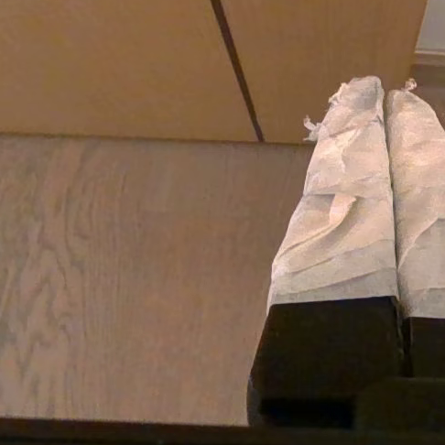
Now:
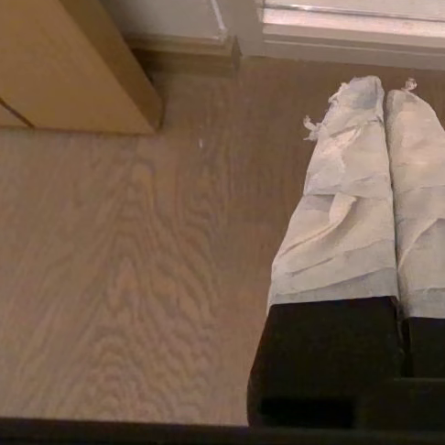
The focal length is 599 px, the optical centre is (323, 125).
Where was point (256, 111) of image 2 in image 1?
out of view
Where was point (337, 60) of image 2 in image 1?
out of view
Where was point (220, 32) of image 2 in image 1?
out of view
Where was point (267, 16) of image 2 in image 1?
out of view
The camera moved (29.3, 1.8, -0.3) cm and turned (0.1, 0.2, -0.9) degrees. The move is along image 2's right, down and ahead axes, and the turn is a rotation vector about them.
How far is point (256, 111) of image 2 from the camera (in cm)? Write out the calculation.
Same point in image 1: out of view, so can't triangulate
Depth by eye ~ 79.2 cm
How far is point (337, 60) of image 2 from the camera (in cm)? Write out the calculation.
Same point in image 1: out of view, so can't triangulate
Depth by eye ~ 81.6 cm
